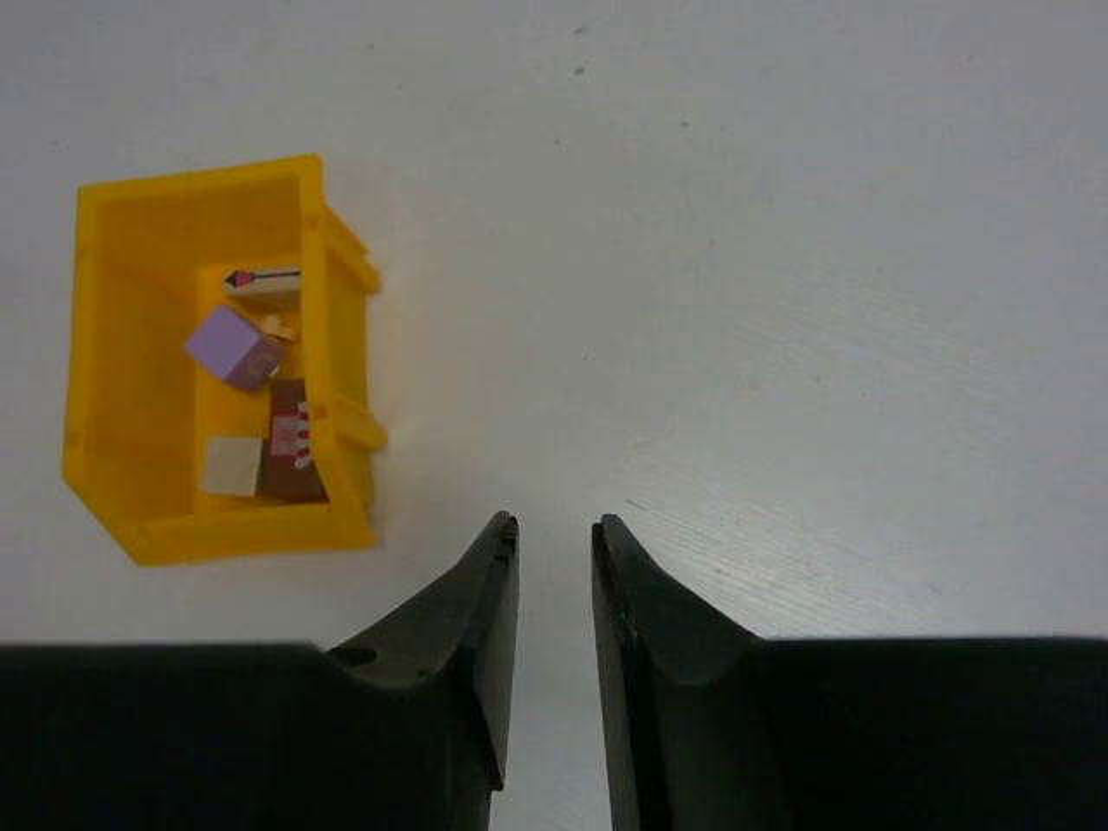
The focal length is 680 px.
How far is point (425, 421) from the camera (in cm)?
36.2
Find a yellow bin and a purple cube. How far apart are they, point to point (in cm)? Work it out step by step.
Yellow bin: pixel (160, 241), depth ~ 35.6 cm
Purple cube: pixel (229, 345), depth ~ 33.2 cm
Gap in the image plane ~ 7.6 cm
Depth gap = 35.6 - 33.2 = 2.4 cm
Straight-line distance = sqrt(gap in the image plane**2 + depth gap**2) = sqrt(7.6**2 + 2.4**2) = 8.0 cm
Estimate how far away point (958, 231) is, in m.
0.36
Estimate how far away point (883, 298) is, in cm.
35.5
